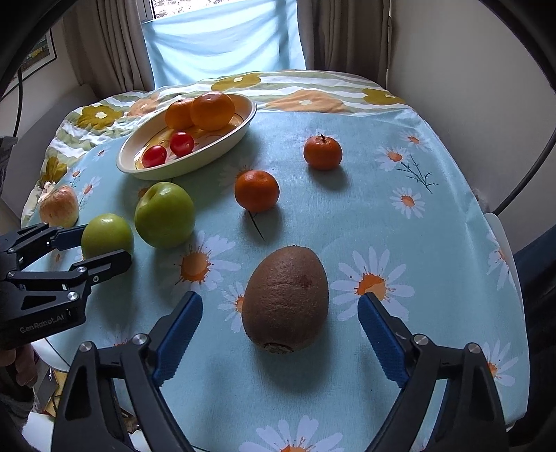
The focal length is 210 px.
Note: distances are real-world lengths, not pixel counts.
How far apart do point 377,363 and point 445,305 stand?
0.07 metres

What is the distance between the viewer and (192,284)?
0.15 meters

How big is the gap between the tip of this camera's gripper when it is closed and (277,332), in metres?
0.03

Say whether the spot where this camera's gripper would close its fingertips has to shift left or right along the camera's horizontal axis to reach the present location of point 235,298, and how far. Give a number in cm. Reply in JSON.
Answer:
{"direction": "left", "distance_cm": 3.1}

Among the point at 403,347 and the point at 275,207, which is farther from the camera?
the point at 275,207

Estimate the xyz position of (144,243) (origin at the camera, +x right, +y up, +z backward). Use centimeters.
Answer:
(-12.6, -0.6, -17.3)

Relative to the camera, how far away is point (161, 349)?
62 mm

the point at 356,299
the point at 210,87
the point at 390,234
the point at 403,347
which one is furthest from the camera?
the point at 210,87

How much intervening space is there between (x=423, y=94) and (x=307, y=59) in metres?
0.78

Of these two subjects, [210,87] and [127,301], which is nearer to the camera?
[127,301]

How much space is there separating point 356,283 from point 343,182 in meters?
0.10

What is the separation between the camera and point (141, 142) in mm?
254

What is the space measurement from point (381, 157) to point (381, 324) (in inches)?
7.96

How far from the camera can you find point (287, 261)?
4.69 inches

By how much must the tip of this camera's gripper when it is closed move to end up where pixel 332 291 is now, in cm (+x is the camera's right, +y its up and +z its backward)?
(3.6, 0.0, -1.1)

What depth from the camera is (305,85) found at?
776mm

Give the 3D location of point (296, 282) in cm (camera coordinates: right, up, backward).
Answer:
(0.9, -2.3, -10.9)

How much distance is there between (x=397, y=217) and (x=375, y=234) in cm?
3.2

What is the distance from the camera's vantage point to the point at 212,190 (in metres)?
0.20

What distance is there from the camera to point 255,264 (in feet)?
0.51

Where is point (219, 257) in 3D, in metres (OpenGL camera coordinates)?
(-0.046, -0.015, -0.161)

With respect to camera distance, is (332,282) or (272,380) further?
(332,282)

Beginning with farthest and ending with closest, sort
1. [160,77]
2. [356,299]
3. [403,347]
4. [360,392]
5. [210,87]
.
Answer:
[160,77]
[210,87]
[356,299]
[360,392]
[403,347]

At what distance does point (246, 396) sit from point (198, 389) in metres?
0.03

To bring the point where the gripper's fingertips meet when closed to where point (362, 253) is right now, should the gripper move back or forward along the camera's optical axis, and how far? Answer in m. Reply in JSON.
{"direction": "forward", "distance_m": 0.025}

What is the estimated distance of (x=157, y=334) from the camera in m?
0.07

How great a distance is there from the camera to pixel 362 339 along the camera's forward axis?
12.0cm
